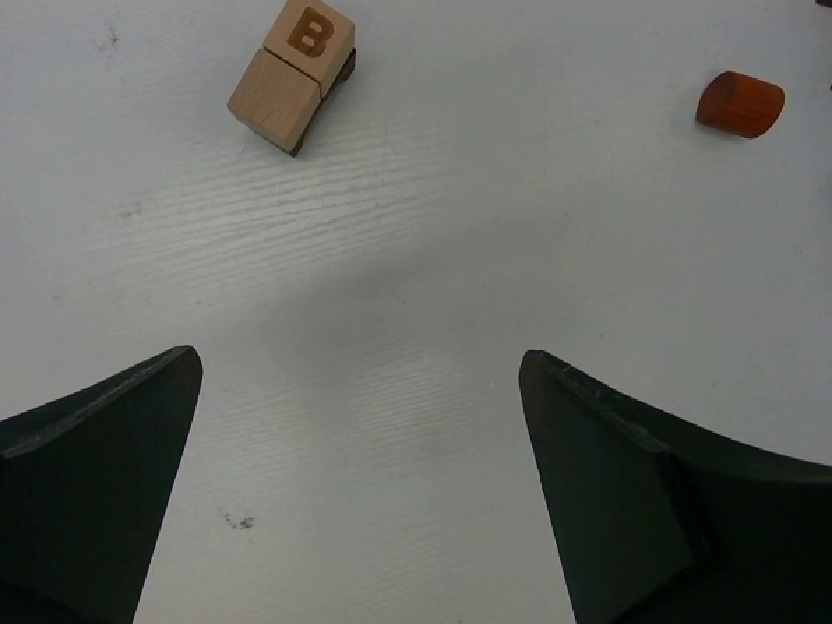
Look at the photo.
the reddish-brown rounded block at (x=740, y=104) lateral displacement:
193 millimeters to the right
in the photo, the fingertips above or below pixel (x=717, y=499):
above
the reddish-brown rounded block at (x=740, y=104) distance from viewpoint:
282 millimeters
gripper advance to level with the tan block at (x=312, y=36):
153 millimeters
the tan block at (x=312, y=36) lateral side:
left
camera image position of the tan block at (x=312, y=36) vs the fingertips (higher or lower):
higher
